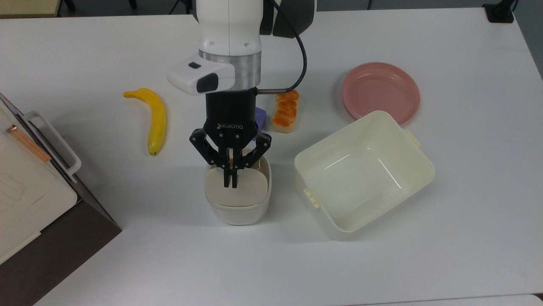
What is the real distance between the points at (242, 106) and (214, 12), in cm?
13.1
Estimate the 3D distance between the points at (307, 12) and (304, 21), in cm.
1.4
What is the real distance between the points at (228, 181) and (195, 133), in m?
0.102
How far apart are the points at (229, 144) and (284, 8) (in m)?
0.218
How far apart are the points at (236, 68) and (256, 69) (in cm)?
3.4
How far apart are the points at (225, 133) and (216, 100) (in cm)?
6.5
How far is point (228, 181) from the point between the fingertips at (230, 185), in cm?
0.8
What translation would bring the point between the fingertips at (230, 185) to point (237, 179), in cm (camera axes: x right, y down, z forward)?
1.3, -1.1, -1.4
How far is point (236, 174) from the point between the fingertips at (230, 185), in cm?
2.9
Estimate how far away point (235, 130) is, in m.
0.579
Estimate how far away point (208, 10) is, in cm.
47.5
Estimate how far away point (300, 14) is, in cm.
55.5
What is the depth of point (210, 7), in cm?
47.1
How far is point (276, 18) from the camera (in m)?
0.558
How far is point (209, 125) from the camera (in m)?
0.579
